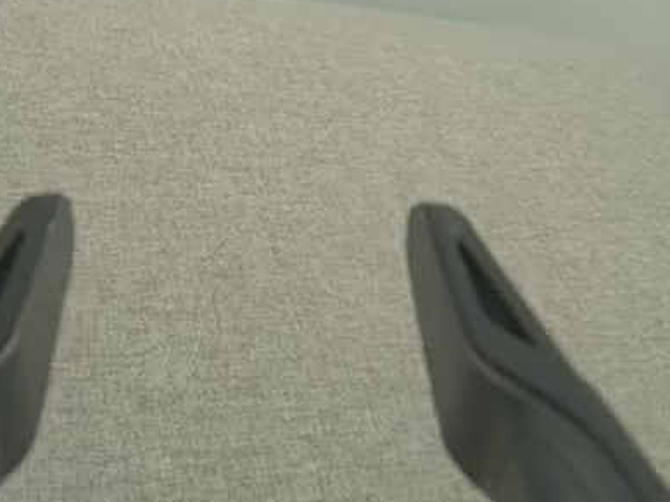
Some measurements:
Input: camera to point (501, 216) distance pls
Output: Approximately 33.2 centimeters.
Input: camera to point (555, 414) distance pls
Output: Approximately 8.4 centimeters.
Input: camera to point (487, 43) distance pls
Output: Approximately 43.8 centimeters.
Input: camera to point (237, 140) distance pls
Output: Approximately 30.6 centimeters.
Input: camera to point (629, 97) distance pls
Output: Approximately 44.8 centimeters.
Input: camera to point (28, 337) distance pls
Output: Approximately 8.6 centimeters.
